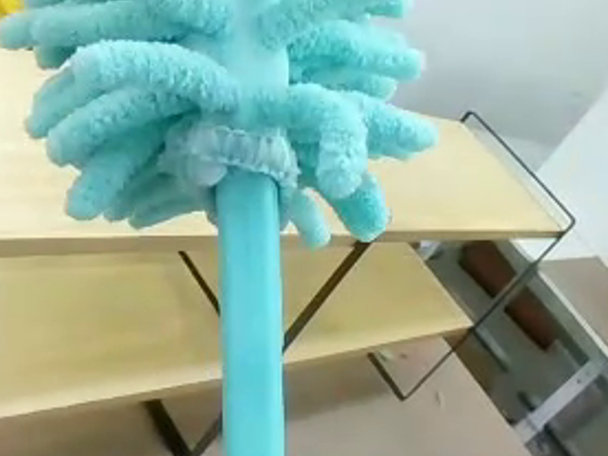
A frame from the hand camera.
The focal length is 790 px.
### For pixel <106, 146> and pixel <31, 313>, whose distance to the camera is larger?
pixel <31, 313>

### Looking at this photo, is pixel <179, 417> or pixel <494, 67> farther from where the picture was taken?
pixel <494, 67>

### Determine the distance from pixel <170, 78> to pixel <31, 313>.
55.0 centimetres

